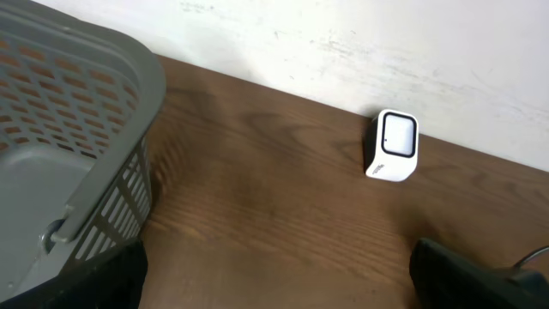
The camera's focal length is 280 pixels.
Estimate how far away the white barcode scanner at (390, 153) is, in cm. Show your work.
True size ≈ 14.0 cm
Endpoints: (389, 180), (392, 110)
Apparent size = sqrt((392 - 389)^2 + (180 - 110)^2) = 70 px
Distance = focal length * true size / apparent size = 280 * 14.0 / 70 = 56.0 cm
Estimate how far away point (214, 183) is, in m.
0.496
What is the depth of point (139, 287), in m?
0.096
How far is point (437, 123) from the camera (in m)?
0.624
